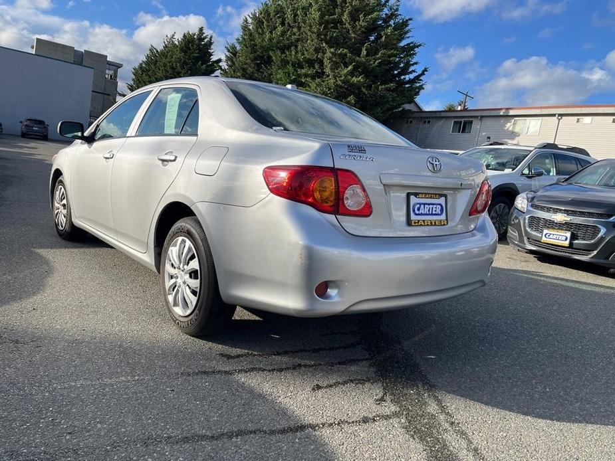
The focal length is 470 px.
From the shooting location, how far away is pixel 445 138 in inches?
1189

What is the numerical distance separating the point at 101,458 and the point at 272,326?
58.7 inches

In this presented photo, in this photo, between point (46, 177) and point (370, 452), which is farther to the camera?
point (46, 177)

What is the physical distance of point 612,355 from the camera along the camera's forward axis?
3166 mm

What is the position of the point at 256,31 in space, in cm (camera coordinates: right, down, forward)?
(-381, -1501, 3550)

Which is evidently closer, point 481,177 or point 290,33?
point 481,177

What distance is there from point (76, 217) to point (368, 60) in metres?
26.1

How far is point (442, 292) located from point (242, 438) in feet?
4.50

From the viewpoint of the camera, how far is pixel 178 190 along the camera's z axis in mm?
2852

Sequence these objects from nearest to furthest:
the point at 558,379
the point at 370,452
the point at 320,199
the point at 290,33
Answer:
the point at 370,452, the point at 320,199, the point at 558,379, the point at 290,33

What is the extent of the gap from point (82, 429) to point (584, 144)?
27545mm

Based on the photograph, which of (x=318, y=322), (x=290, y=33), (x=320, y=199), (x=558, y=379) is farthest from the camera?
(x=290, y=33)

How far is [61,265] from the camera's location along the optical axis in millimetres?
4145

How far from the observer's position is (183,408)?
215 cm

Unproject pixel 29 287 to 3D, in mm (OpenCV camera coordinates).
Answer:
(-2086, 427, 3533)

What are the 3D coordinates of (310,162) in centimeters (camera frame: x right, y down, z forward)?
(2, -33, 230)

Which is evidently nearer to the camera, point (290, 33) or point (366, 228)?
point (366, 228)

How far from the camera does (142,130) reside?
3.64 m

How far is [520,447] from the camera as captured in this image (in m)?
2.06

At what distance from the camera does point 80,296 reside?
345 centimetres

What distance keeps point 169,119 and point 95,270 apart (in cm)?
159

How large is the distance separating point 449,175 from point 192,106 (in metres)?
1.75

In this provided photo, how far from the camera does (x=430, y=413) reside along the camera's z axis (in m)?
2.27
